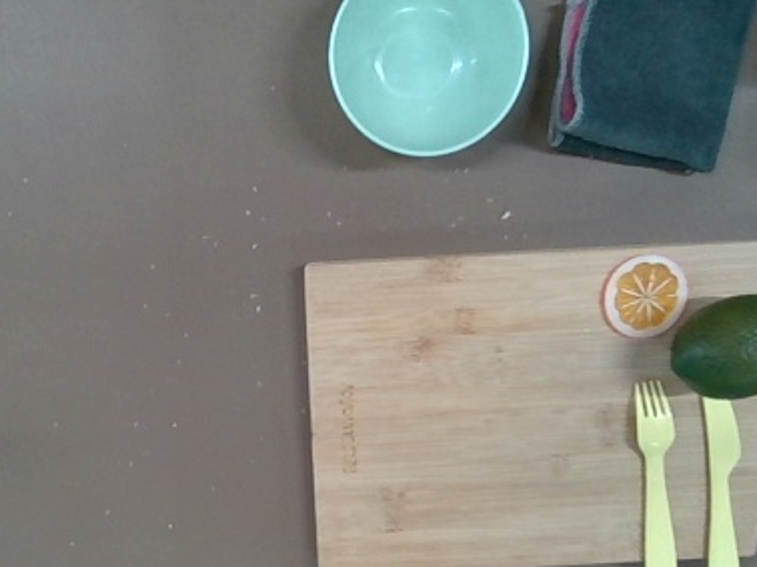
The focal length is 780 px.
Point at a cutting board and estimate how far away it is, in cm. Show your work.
Pixel: (471, 377)
Edge pixels: (543, 251), (558, 564)
Apparent span = √((558 - 543)² + (564 - 251)²) = 313 px
Actual span ≈ 23.7 cm
Depth = focal length × actual span / apparent span = 780 × 23.7 / 313 = 59.1 cm
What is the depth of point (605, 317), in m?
0.54
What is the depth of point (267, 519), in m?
0.60
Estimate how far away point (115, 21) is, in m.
0.52
